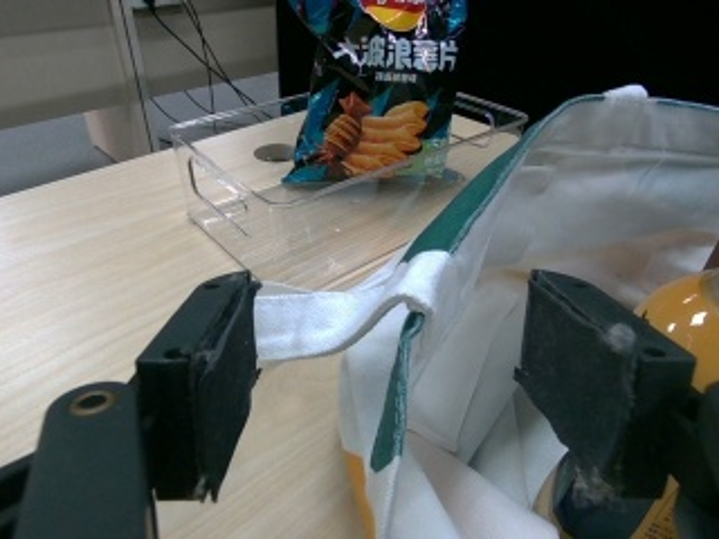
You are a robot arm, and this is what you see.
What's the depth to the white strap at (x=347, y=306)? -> Approximately 13.6 cm.
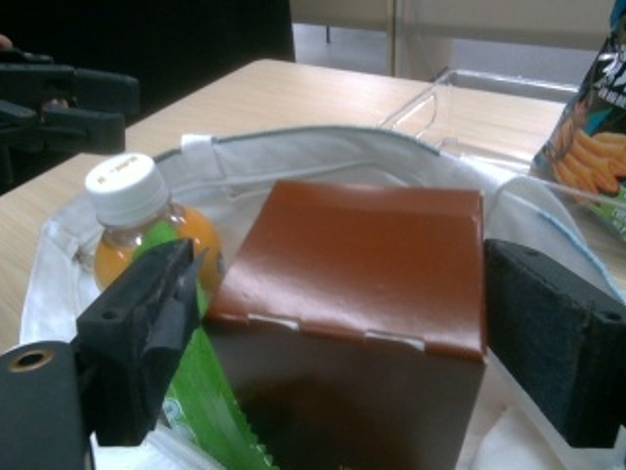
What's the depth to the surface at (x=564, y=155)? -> Approximately 34.1 cm.
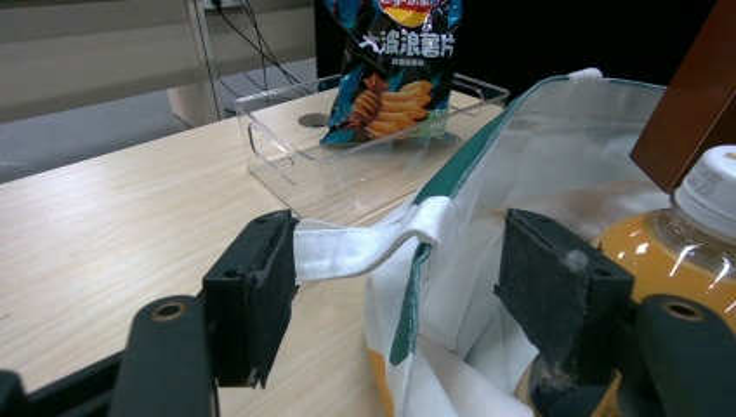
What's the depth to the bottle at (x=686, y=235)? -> Approximately 11.8 cm.
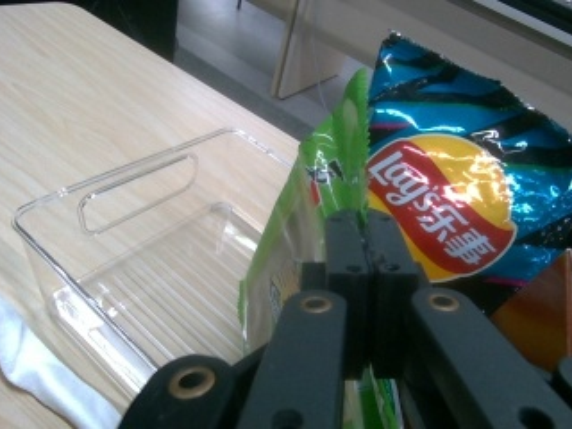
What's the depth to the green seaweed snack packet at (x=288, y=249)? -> Approximately 16.6 cm.
